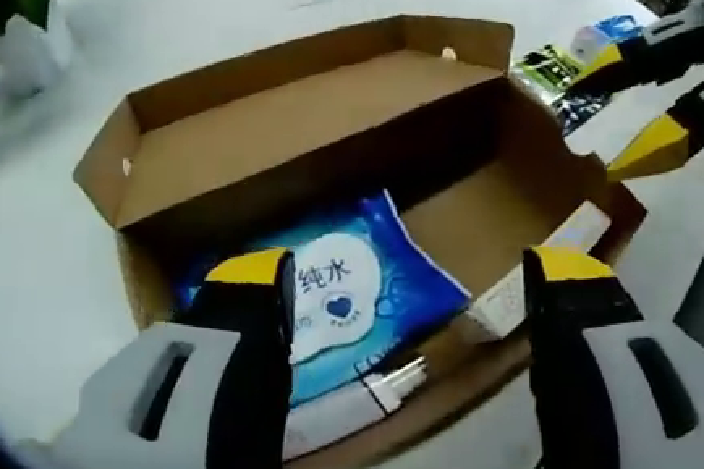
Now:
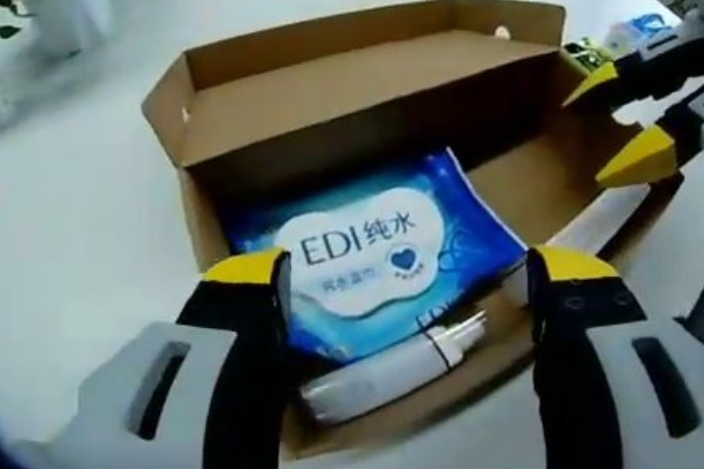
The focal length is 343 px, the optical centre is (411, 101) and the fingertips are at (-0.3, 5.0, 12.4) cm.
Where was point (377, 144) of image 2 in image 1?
[313, 187]
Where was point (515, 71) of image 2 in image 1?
[458, 101]
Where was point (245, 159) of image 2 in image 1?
[182, 212]
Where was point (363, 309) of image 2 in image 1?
[303, 355]
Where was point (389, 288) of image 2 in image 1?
[325, 336]
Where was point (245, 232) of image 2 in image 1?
[188, 280]
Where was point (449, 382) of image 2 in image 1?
[387, 428]
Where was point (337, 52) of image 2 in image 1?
[280, 84]
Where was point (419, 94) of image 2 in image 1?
[361, 132]
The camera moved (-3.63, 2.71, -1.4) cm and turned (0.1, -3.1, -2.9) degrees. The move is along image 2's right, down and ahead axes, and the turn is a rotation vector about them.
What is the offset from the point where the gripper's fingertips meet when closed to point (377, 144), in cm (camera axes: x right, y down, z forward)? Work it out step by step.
Match in image 1: (313, 187)
Lens distortion: too large to triangulate
Estimated depth ≈ 22.1 cm
Right of the camera = (x - centre x) * depth / focal length = (377 - 411) * 22.1 / 343 = -2.2 cm
Down from the camera = (y - centre y) * depth / focal length = (144 - 101) * 22.1 / 343 = 2.8 cm
From the fingertips = (right, down, depth) - fingertips = (-2.2, 2.8, 22.1) - (-0.3, 5.0, 12.4) = (-1.9, -2.2, 9.7) cm
Between the fingers? no
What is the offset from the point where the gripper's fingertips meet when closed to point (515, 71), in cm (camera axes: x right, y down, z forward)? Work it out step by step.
Match in image 1: (458, 101)
Lens distortion: too large to triangulate
Estimated depth ≈ 25.3 cm
Right of the camera ≈ 8.0 cm
Down from the camera ≈ -2.3 cm
From the fingertips = (right, down, depth) - fingertips = (8.0, -2.3, 25.3) - (-0.3, 5.0, 12.4) = (8.3, -7.3, 12.9) cm
Between the fingers? no
